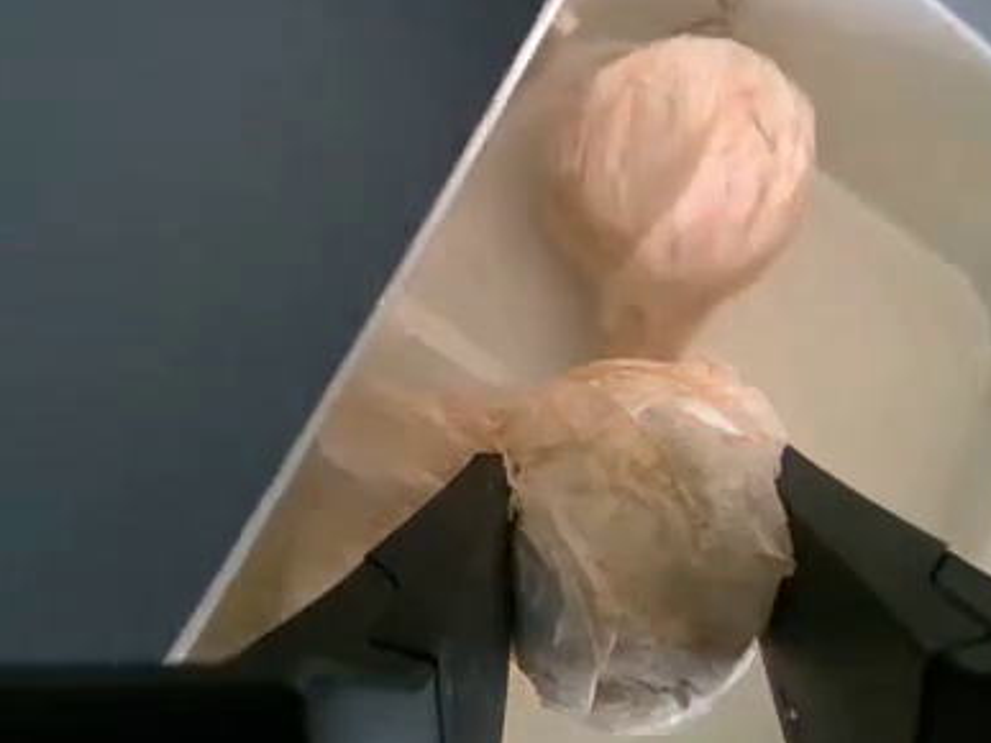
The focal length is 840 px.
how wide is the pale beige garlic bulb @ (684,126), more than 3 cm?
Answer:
Yes.
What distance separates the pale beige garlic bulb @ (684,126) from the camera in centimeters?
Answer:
It's 12.8 cm away.
